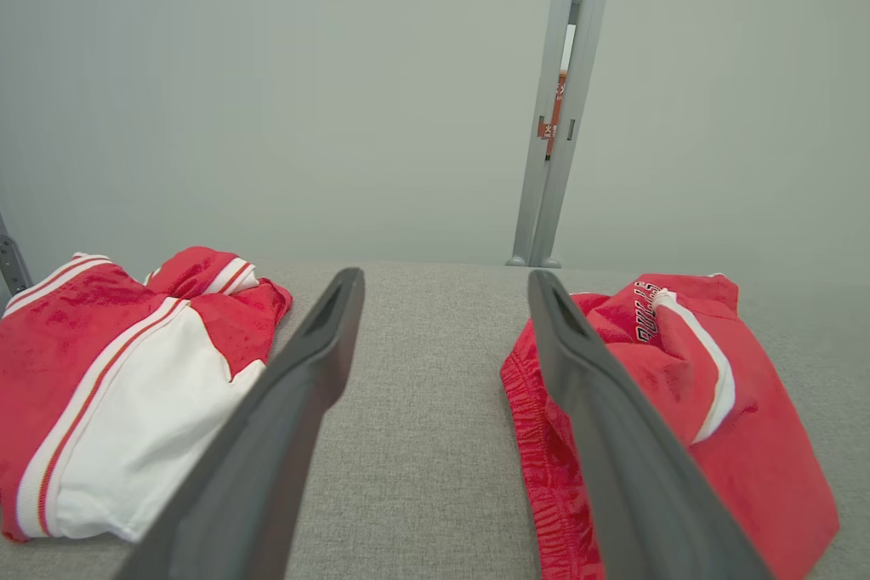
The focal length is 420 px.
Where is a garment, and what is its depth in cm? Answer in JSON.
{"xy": [124, 360], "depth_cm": 23.5}
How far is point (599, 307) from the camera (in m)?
0.32
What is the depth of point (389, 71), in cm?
64.5
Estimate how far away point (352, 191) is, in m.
0.73
